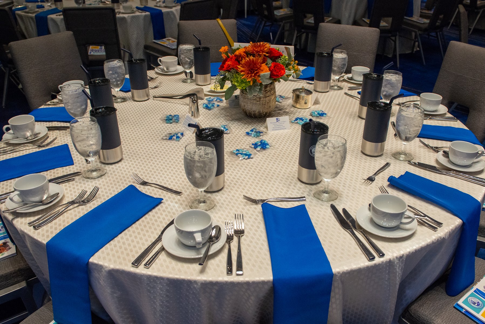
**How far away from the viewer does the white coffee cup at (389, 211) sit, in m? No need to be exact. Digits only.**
1.26

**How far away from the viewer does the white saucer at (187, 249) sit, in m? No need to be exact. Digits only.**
1.18

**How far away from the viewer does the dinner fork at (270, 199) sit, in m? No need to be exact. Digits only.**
1.36

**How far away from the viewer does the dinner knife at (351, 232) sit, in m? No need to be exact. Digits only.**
1.23

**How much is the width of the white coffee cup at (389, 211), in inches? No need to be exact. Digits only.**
3

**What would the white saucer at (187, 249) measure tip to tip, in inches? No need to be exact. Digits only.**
5

